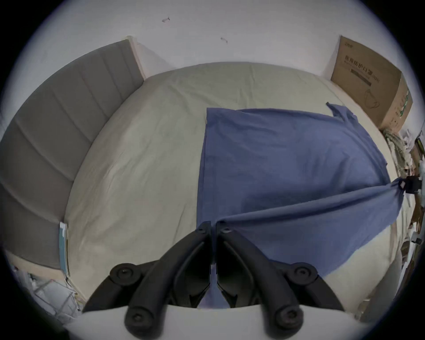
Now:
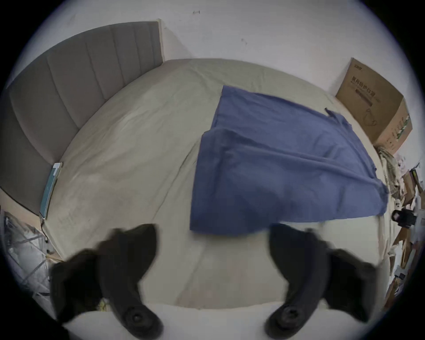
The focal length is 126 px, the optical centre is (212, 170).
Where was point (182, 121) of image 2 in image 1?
[167, 174]
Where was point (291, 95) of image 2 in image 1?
[288, 97]
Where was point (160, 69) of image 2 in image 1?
[141, 91]
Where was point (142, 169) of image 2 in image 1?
[140, 241]
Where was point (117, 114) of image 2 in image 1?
[103, 165]
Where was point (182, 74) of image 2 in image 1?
[162, 95]
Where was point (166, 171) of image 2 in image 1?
[162, 243]
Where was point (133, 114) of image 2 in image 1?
[117, 165]
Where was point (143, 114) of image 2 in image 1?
[127, 166]
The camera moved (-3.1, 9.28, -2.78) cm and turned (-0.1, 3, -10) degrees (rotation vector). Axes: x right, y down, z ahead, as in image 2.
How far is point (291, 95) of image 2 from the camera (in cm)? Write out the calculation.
Same point in image 1: (288, 97)
Lens distortion: too large to triangulate
Depth ~ 37.2 cm
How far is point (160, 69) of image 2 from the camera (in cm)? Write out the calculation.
Same point in image 1: (141, 91)
Lens distortion: too large to triangulate
Depth ~ 50.7 cm
